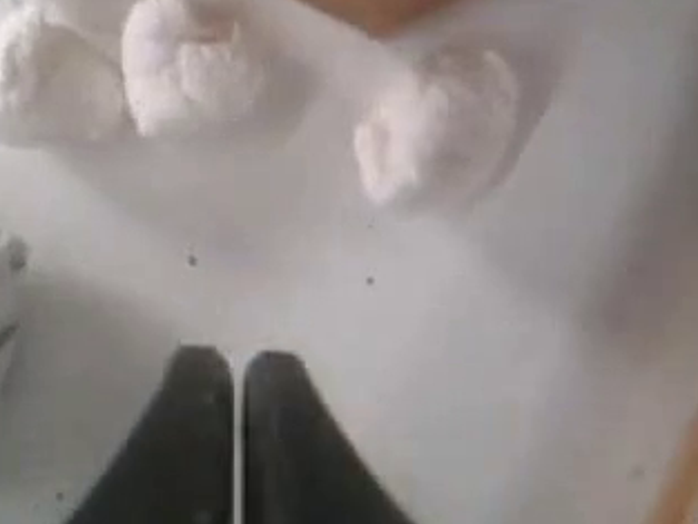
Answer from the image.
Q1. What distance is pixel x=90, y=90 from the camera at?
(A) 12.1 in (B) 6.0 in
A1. (B)

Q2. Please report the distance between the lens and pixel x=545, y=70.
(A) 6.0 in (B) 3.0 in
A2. (A)

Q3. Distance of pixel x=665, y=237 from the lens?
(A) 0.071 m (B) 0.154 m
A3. (B)

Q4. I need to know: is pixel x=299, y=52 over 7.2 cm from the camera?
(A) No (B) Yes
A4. (B)

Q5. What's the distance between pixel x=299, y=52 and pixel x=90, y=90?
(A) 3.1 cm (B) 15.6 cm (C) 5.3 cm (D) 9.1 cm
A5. (A)

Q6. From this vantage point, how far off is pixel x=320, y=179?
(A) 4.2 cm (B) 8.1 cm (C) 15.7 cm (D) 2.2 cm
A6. (C)

